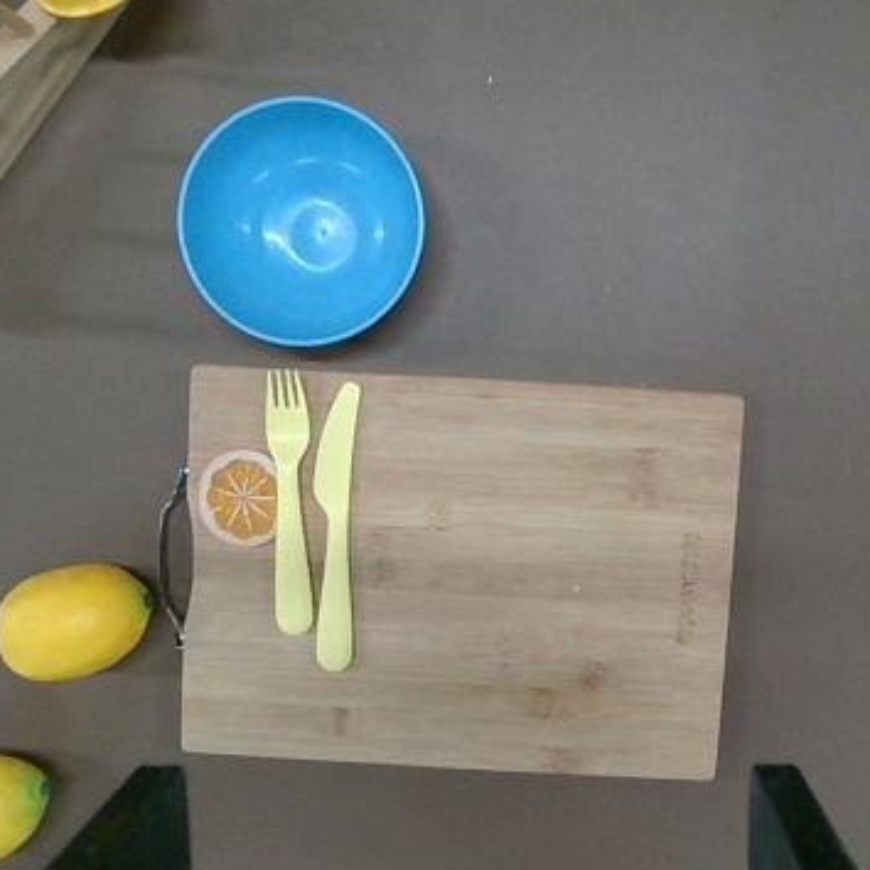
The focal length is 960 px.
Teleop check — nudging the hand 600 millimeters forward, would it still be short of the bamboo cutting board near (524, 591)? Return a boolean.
false
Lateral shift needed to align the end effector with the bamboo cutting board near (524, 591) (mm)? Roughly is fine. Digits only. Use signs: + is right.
5
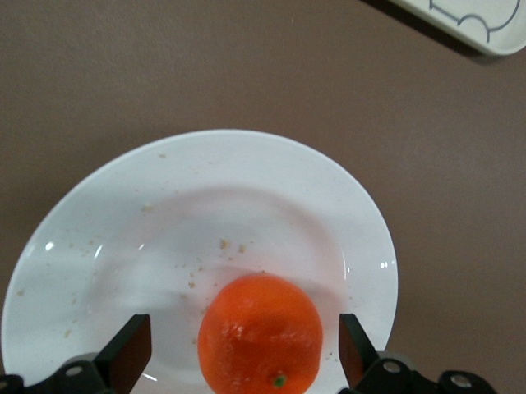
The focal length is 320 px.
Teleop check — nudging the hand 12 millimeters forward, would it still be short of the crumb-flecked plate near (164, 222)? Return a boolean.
true
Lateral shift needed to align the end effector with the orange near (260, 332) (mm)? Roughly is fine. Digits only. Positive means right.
8
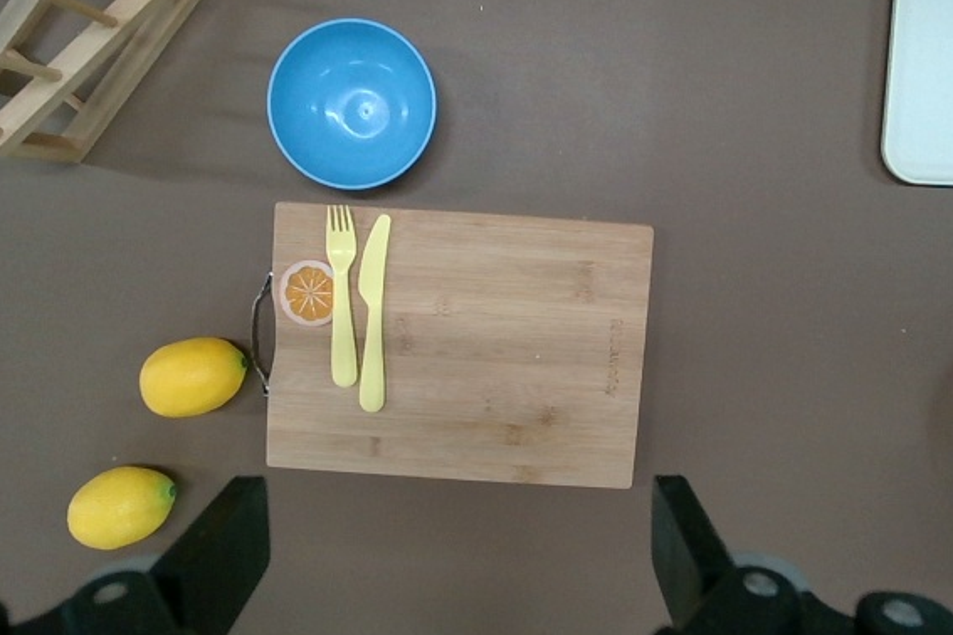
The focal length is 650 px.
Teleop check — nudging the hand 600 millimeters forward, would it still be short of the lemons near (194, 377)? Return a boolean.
false
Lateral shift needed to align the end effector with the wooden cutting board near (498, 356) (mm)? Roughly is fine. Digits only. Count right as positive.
5
